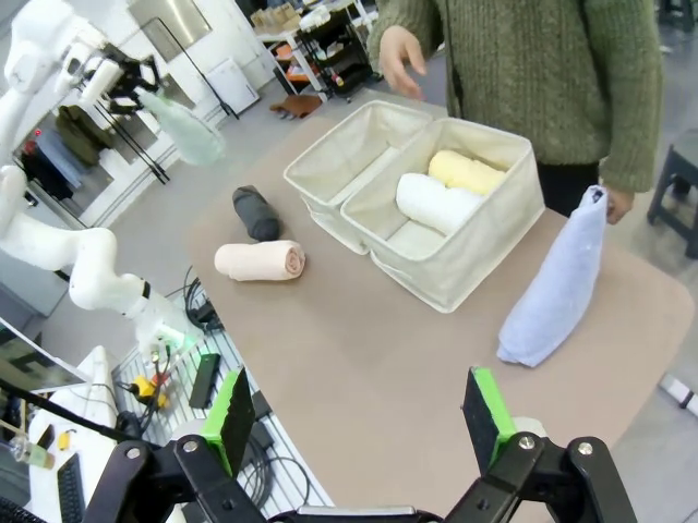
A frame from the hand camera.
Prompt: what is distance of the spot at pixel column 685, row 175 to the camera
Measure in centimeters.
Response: 110.1

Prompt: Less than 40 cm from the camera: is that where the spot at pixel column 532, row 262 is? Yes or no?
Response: no

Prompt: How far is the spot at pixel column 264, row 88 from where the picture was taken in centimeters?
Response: 413.2

